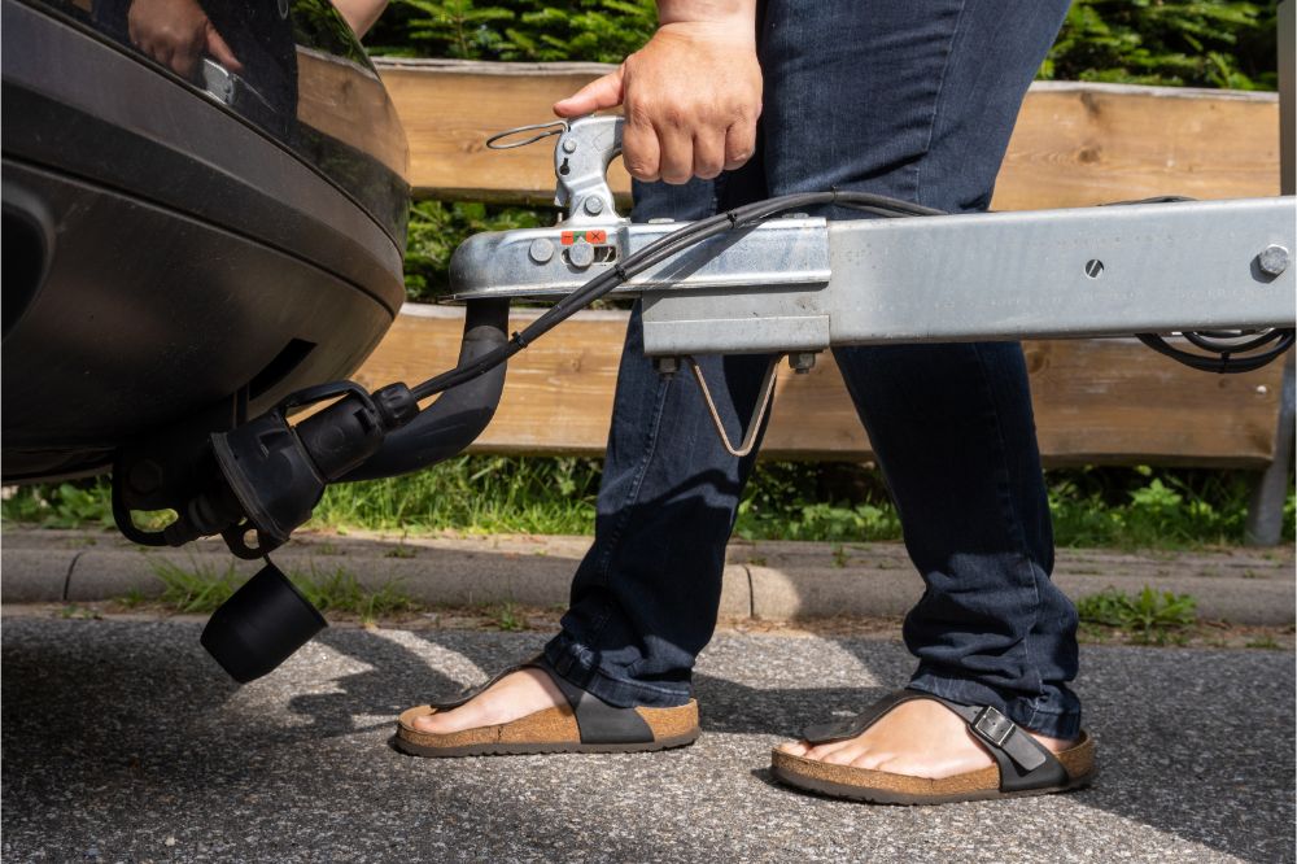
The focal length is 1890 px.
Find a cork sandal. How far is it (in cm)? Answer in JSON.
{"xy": [981, 784], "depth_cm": 157.6}
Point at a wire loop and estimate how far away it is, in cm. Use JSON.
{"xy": [525, 129], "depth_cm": 147.5}
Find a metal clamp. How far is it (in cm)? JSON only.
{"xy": [577, 164], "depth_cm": 137.3}
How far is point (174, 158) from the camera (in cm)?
119.4
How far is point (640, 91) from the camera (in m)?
1.339
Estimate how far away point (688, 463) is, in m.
1.701
